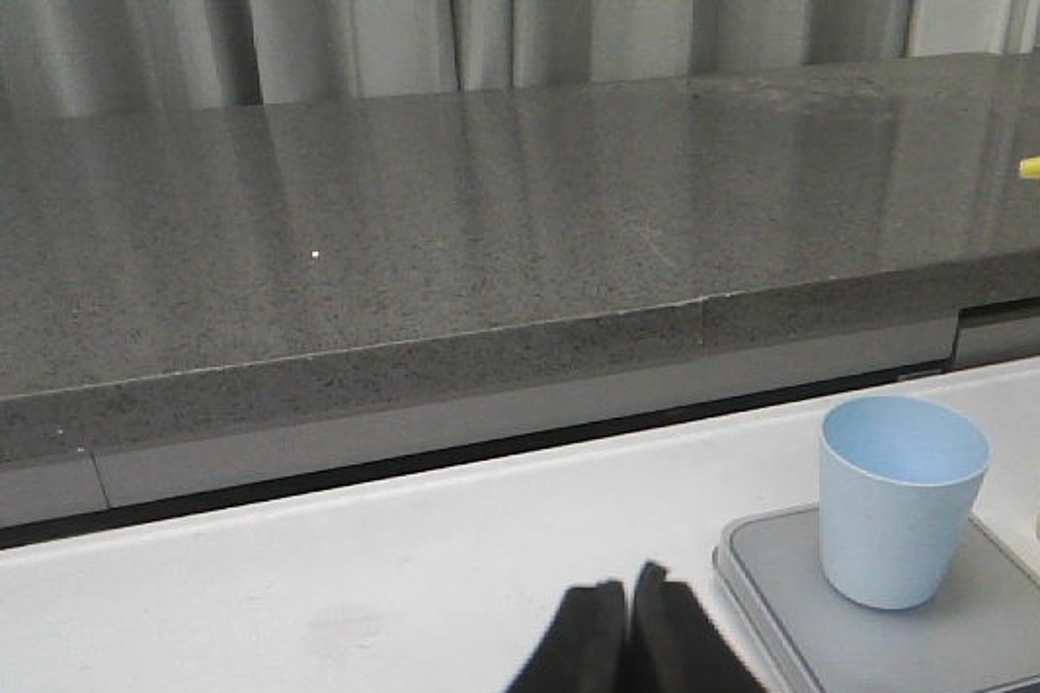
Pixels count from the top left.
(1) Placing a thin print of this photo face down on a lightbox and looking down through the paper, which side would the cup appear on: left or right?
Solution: Left
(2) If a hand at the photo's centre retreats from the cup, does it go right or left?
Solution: Left
